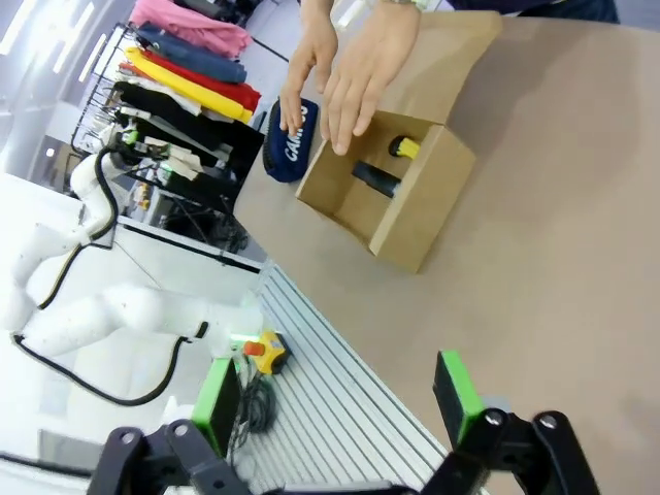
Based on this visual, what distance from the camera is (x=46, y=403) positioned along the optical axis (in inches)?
58.60

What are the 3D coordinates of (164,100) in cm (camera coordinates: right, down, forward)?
(-84.3, -78.1, 165.5)

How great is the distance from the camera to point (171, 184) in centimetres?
263.6

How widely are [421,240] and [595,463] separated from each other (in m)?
0.340

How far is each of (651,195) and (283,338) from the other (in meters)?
0.830

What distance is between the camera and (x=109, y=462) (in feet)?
0.247

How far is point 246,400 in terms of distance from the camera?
2.974 ft

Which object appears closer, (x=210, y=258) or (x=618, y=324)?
(x=618, y=324)

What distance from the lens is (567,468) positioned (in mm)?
70

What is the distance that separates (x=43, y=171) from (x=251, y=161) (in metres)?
5.382

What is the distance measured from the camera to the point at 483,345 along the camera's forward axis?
39.1cm

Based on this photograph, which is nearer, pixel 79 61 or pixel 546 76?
pixel 546 76

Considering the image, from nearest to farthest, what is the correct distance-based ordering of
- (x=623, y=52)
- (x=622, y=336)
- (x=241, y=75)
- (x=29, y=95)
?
(x=622, y=336), (x=623, y=52), (x=241, y=75), (x=29, y=95)

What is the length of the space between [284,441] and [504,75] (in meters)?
0.865

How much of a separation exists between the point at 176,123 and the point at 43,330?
136.5 cm

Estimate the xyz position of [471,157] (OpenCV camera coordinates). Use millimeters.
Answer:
(186, -129, 459)

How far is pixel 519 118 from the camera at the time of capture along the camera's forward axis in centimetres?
42.8

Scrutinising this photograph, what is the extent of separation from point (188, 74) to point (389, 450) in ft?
6.000

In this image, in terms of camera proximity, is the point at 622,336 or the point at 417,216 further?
the point at 417,216

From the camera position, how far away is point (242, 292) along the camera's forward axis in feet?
4.310

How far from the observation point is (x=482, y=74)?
0.494 metres

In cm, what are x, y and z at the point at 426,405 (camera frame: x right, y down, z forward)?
(11.7, 18.4, 42.1)

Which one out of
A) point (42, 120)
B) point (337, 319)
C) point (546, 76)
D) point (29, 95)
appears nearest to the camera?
point (546, 76)
